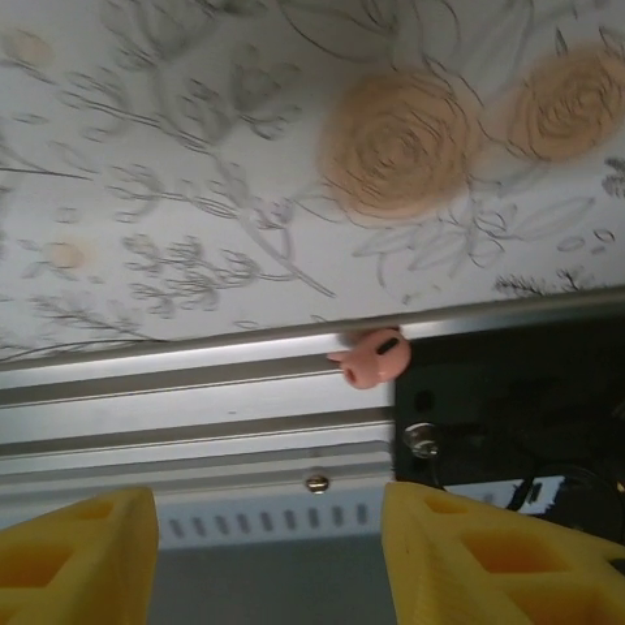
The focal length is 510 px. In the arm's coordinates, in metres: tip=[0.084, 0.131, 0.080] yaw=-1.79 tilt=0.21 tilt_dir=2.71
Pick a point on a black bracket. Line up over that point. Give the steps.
Black bracket: pixel (533, 431)
Where the gripper would land: (276, 282)
Offset right in the image ≈ 0.094 m
Offset up in the image ≈ -0.062 m
Image right, in the arm's axes = (cos(yaw), sin(yaw)) = (cos(-1.79), sin(-1.79)) = (-0.217, -0.976)
Image up, in the arm's axes = (-sin(yaw), cos(yaw)) = (0.976, -0.217)
Move = offset right × image right + offset up × image up = 0.094 × (-0.217, -0.976) + (-0.062) × (0.976, -0.217) = (-0.081, -0.078) m
New position = tip + move = (0.084, 0.131) + (-0.081, -0.078) = (0.003, 0.053) m
Length of the move = √((-0.081)² + (-0.078)²) = 0.112 m
Lined up before moving (within 0.02 m)? 0.112 ≥ 0.02, so no
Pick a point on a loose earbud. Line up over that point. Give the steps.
Loose earbud: pixel (369, 357)
Where the gripper would land: (276, 282)
Offset right in the image ≈ 0.029 m
Offset up in the image ≈ -0.020 m
Image right, in the arm's axes = (cos(yaw), sin(yaw)) = (cos(-1.79), sin(-1.79)) = (-0.217, -0.976)
Image up, in the arm's axes = (-sin(yaw), cos(yaw)) = (0.976, -0.217)
Move = offset right × image right + offset up × image up = 0.029 × (-0.217, -0.976) + (-0.020) × (0.976, -0.217) = (-0.026, -0.024) m
New position = tip + move = (0.084, 0.131) + (-0.026, -0.024) = (0.058, 0.107) m
Length of the move = √((-0.026)² + (-0.024)²) = 0.035 m
Lined up before moving (within 0.02 m)? 0.035 ≥ 0.02, so no
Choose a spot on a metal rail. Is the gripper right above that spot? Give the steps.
Metal rail: pixel (103, 417)
Where the gripper would land: (276, 282)
Offset right in the image ≈ -0.065 m
Offset up in the image ≈ -0.061 m
Image right, in the arm's axes = (cos(yaw), sin(yaw)) = (cos(-1.79), sin(-1.79)) = (-0.217, -0.976)
Image up, in the arm's axes = (-sin(yaw), cos(yaw)) = (0.976, -0.217)
Move = offset right × image right + offset up × image up = -0.065 × (-0.217, -0.976) + (-0.061) × (0.976, -0.217) = (-0.045, 0.077) m
New position = tip + move = (0.084, 0.131) + (-0.045, 0.077) = (0.039, 0.208) m
Length of the move = √((-0.045)² + 0.077²) = 0.089 m
Lined up (within 0.02 m)? 0.089 ≥ 0.02, so no
